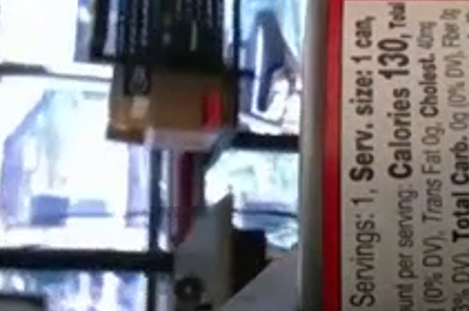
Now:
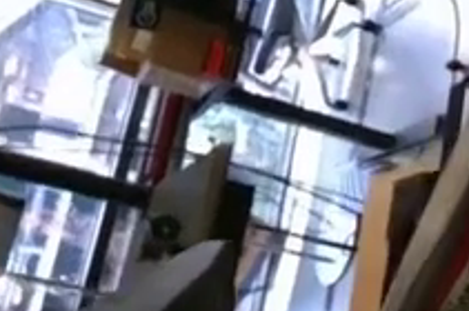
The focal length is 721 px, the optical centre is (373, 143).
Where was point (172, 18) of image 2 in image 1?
[163, 79]
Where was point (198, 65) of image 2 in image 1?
[199, 118]
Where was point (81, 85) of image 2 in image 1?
[101, 161]
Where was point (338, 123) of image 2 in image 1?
hidden
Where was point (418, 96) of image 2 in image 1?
hidden
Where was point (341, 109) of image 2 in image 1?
hidden
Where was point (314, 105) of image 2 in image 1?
hidden
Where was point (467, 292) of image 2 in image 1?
moved
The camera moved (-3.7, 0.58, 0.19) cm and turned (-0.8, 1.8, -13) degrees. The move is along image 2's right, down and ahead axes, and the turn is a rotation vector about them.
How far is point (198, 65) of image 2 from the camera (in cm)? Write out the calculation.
Match in image 1: (199, 118)
Lens distortion: small
Without the rotation = (199, 118) rotated by (0.8, -1.8, 13) degrees = (186, 66)
Parallax in x = 186 − 198 = -12 px
Pixels from centre = 186 − 373 = -187 px
Depth = (focal length × move right − pixels from centre × move ahead) ÷ parallax = (721 × (-3.7) − (-187) × 0.19) ÷ (-12) = (-2667.7 − (-35.53)) ÷ (-12) = -2632.17 ÷ (-12) = 219.3 cm
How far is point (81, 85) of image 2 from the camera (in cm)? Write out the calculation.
Match in image 1: (101, 161)
Lens distortion: small
Without the rotation = (101, 161) rotated by (0.8, -1.8, 13) degrees = (79, 86)
Parallax in x = 79 − 81 = -2 px, too small to triangulate
Estimated depth ≈ 325.7 cm
